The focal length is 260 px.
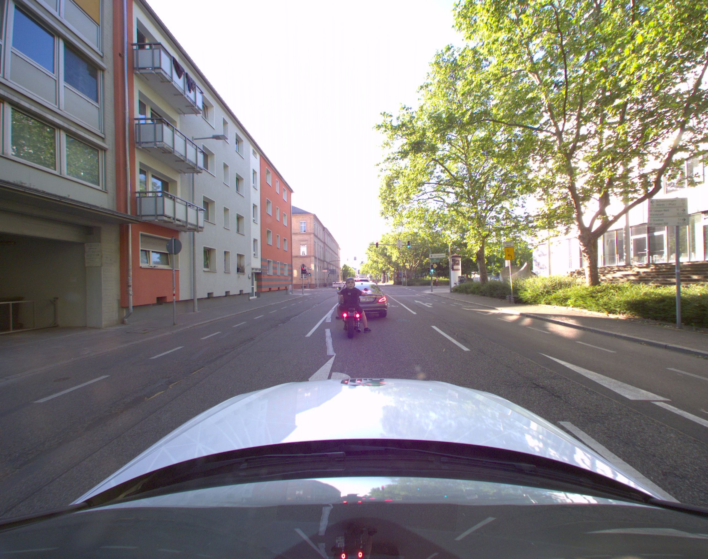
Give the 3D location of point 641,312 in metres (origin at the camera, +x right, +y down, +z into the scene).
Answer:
(8.99, 1.09, 8.42)

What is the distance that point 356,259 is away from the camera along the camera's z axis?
2049 inches

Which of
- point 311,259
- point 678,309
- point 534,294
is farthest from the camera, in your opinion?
point 311,259

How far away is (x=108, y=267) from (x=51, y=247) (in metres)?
2.11

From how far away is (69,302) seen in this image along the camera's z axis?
29.7 ft

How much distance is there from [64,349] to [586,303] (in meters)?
16.6

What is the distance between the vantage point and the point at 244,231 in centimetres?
1920

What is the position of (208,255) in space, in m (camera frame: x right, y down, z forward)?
(-8.73, -1.28, 15.39)

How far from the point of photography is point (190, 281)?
13.1 m

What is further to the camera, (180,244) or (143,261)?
(143,261)

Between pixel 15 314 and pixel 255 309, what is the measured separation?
27.5ft

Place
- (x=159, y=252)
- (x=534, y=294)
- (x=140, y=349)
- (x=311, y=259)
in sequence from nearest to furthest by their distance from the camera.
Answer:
(x=140, y=349) < (x=159, y=252) < (x=534, y=294) < (x=311, y=259)

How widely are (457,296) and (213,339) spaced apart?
18.3 m

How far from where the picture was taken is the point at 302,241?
48776 millimetres

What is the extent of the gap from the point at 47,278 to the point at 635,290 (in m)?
20.1

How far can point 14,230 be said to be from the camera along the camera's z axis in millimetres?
7052

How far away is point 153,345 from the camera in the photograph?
22.8 ft

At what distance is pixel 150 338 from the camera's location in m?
7.86

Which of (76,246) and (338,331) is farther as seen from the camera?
(76,246)

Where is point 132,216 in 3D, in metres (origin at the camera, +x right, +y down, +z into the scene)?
(-8.34, -2.24, 9.77)

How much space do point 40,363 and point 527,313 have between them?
14.7 m

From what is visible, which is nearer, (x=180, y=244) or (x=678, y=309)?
(x=678, y=309)

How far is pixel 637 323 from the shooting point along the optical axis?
7.95 m
